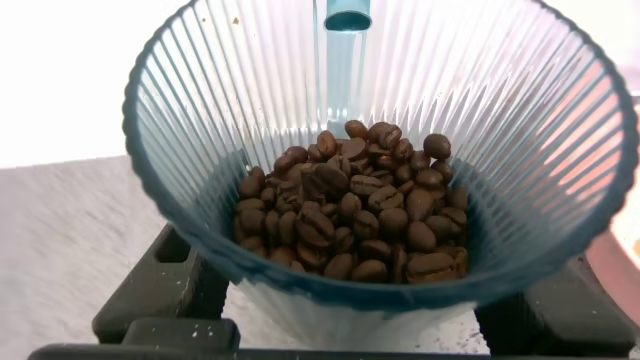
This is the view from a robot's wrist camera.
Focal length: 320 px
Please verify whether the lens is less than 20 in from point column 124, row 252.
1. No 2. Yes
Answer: 2. Yes
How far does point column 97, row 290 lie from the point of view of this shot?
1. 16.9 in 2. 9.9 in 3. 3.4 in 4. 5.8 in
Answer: 2. 9.9 in
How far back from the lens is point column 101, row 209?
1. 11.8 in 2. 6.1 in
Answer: 1. 11.8 in
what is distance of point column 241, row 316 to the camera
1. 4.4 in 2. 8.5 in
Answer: 2. 8.5 in
